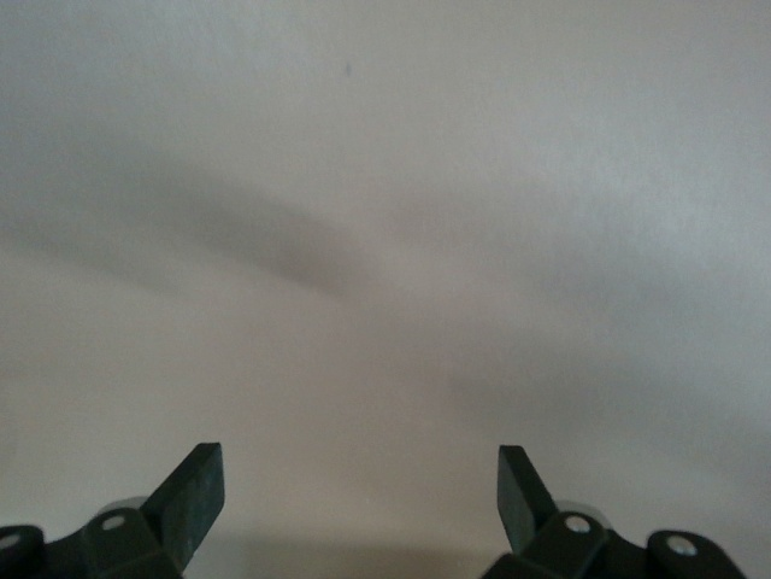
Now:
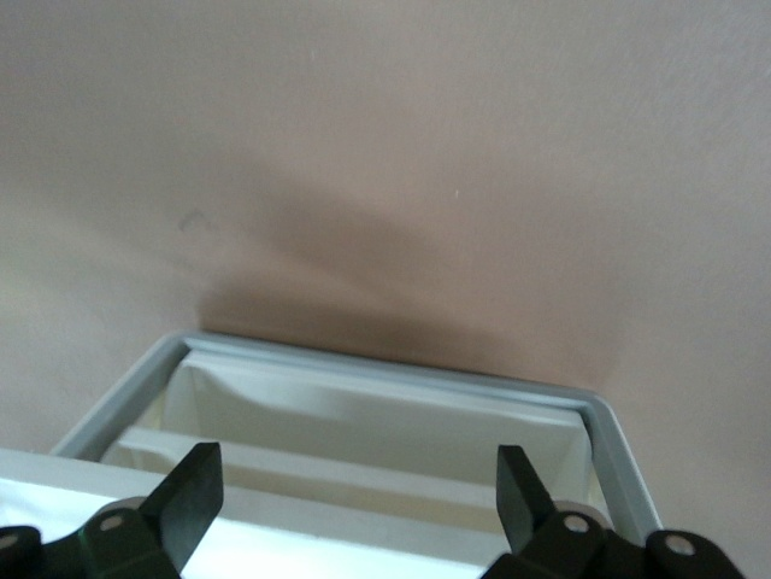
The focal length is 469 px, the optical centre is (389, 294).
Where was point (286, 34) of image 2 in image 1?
[349, 494]
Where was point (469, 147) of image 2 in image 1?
[466, 544]
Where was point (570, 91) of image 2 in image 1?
hidden
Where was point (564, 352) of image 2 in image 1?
out of view
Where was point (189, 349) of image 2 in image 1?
out of view
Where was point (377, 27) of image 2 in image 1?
[410, 492]
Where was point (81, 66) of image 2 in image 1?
hidden
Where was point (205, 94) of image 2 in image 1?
[288, 521]
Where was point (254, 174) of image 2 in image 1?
[318, 560]
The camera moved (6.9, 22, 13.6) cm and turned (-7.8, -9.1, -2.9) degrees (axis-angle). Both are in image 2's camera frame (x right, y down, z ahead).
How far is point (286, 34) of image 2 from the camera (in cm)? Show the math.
Match in image 1: (349, 494)
Lens distortion: small
With the camera's turn undone = (349, 494) rotated by (7.8, 9.1, 2.9) degrees = (416, 422)
Parallax in y = 422 - 34 = 388 px
Pixels from centre = 422 - 294 = 128 px
Depth = (focal length × move down - pixels from centre × move ahead) / parallax = (469 × 22 - 128 × 13.6) / 388 = (10318 - 1740.8) / 388 = 8577.2 / 388 = 22.1 cm
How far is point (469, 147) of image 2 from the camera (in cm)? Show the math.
Match in image 1: (466, 544)
Lens distortion: small
With the camera's turn undone = (466, 544) rotated by (7.8, 9.1, 2.9) degrees = (527, 480)
Parallax in y = 480 - 147 = 333 px
Pixels from centre = 480 - 294 = 186 px
Depth = (focal length × move down - pixels from centre × move ahead) / parallax = (469 × 22 - 186 × 13.6) / 333 = (10318 - 2529.6) / 333 = 7788.4 / 333 = 23.4 cm
